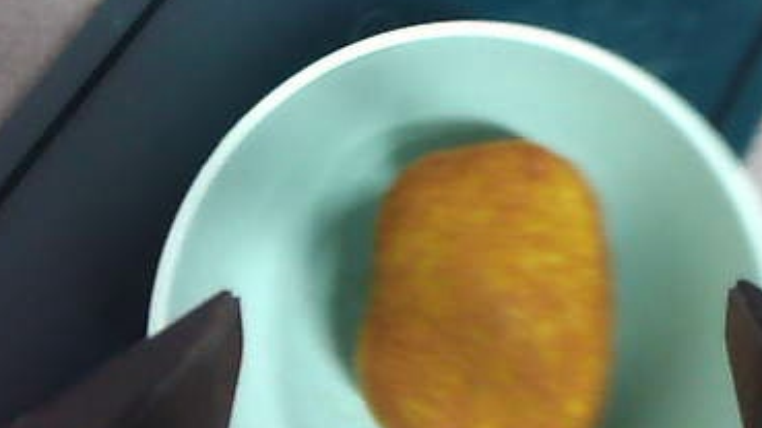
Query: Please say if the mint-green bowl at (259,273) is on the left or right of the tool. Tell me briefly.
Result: My answer: left.
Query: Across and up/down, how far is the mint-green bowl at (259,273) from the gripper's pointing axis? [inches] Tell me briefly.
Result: You'd move 2.1 inches left and 1.7 inches down.
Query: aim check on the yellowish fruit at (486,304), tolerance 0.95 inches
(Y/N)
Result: N
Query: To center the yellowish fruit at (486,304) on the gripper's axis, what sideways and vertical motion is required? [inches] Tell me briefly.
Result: Shift 0.1 inches left and 1.4 inches down.
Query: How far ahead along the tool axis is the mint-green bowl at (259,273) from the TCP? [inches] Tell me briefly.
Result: About 3.1 inches along the axis.
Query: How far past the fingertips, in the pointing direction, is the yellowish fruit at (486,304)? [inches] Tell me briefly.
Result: Close to 2.2 inches.
